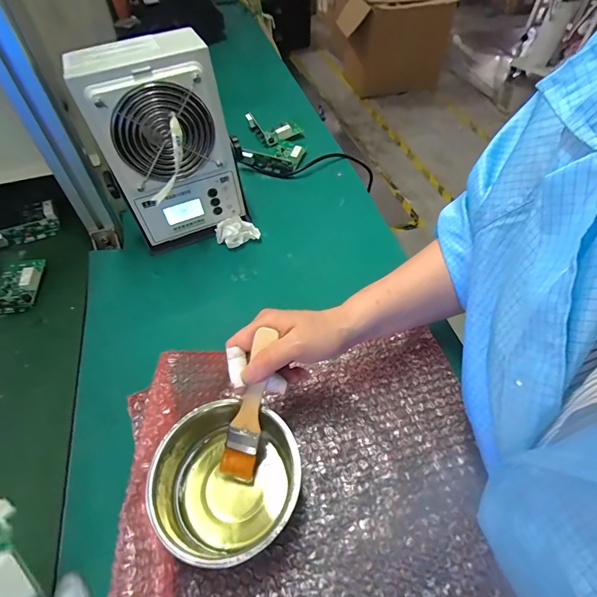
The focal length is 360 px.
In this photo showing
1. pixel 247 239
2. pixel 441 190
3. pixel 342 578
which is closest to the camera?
pixel 342 578

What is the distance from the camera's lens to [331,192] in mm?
627

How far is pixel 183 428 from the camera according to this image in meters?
0.322

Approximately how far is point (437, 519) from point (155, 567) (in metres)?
0.247

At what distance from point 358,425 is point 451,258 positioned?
195mm

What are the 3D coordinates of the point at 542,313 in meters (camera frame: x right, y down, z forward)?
(0.121, 0.008, 0.180)

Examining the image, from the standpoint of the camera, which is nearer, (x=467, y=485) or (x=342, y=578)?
(x=342, y=578)

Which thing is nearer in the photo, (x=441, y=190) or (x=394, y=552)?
(x=394, y=552)

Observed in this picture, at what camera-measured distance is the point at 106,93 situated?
14.62 inches

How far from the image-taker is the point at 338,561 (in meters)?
0.312

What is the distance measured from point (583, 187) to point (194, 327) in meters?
0.447

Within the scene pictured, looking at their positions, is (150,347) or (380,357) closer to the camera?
(380,357)

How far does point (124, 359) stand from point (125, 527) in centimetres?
22.0

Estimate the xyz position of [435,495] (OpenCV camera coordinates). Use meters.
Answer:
(0.128, 0.184, 0.338)

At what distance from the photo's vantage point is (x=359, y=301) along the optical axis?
334 millimetres

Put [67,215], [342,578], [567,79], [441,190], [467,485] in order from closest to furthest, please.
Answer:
[567,79], [342,578], [467,485], [67,215], [441,190]

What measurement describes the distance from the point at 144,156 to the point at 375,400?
396mm

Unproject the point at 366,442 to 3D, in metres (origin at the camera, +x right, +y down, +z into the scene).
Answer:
(0.069, 0.147, 0.370)

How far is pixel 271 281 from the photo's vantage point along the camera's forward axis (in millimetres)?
543

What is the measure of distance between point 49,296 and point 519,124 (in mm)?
598

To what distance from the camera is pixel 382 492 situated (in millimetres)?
340

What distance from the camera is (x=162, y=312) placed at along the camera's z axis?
49.5 centimetres

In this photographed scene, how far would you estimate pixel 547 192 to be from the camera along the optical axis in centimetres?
19.6
